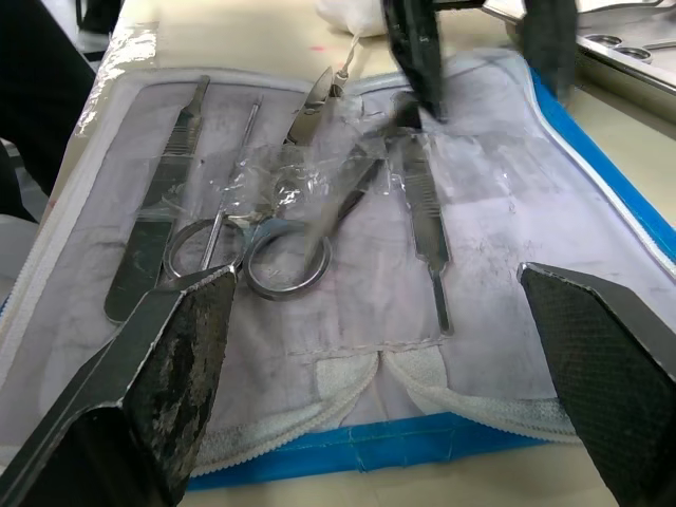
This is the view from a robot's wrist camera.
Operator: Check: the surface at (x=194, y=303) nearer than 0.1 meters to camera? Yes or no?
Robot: Yes.
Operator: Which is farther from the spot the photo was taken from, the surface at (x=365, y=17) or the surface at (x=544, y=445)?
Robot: The surface at (x=365, y=17).
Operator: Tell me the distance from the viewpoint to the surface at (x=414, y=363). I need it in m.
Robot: 0.091 meters.
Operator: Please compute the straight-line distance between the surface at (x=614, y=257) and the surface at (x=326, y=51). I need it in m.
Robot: 0.177 meters.
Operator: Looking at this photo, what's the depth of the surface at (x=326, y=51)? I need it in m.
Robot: 0.223 meters.
